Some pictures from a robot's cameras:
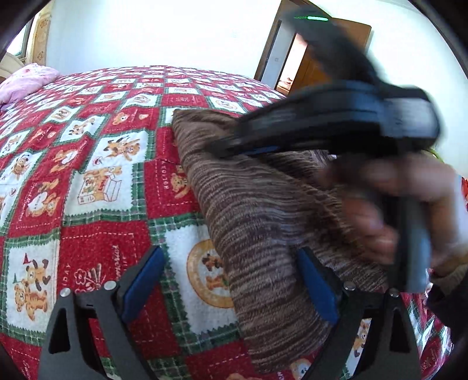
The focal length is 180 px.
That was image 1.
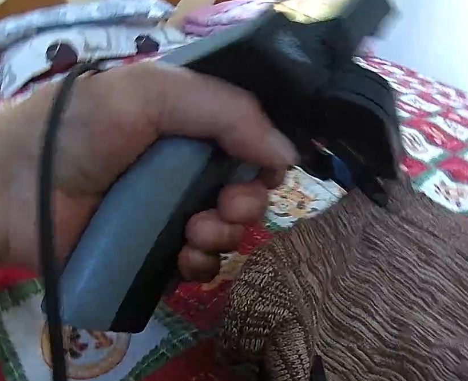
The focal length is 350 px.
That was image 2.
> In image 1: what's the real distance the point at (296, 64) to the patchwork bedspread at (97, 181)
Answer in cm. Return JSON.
{"answer_cm": 469.0}
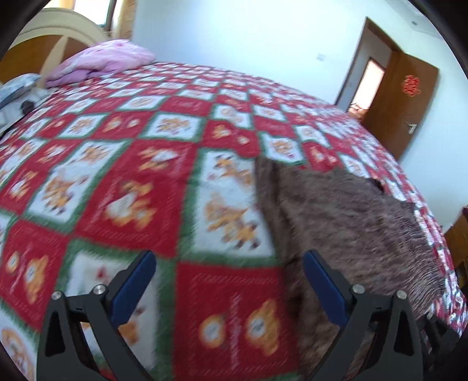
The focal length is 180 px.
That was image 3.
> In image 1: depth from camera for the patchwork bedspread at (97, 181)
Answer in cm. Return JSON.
{"answer_cm": 13.7}
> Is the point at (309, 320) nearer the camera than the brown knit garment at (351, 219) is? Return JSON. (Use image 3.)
{"answer": true}
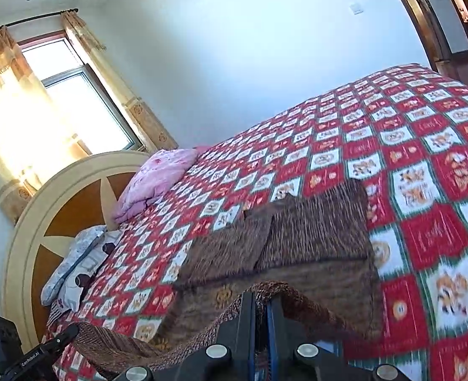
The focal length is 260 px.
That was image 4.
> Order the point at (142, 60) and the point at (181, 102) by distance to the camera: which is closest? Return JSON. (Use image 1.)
{"answer": "point at (181, 102)"}
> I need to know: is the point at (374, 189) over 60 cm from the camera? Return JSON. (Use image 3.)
{"answer": false}
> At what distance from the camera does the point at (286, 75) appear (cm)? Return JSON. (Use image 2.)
{"answer_cm": 11.7}
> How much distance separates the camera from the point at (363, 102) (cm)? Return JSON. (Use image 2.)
{"answer_cm": 12.4}
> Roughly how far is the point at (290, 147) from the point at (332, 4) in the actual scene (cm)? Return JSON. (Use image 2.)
{"answer_cm": 7.2}
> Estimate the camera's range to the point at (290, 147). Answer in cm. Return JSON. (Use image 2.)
{"answer_cm": 12.9}
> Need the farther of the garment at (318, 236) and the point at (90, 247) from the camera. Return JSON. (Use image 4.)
{"answer": "point at (90, 247)"}
